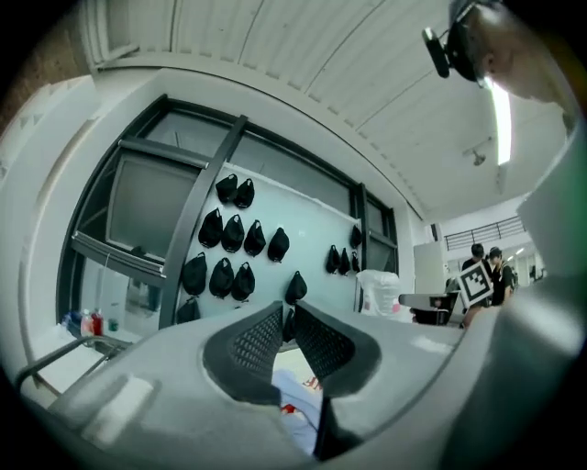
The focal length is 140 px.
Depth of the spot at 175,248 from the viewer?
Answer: 26.4 inches
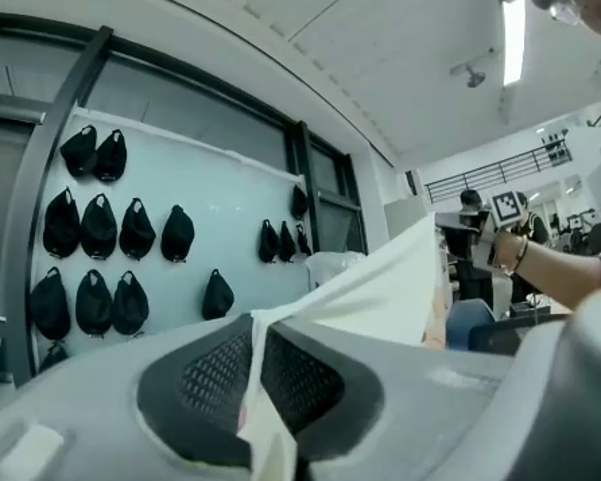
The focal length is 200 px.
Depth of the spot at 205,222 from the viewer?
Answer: 38.5 inches
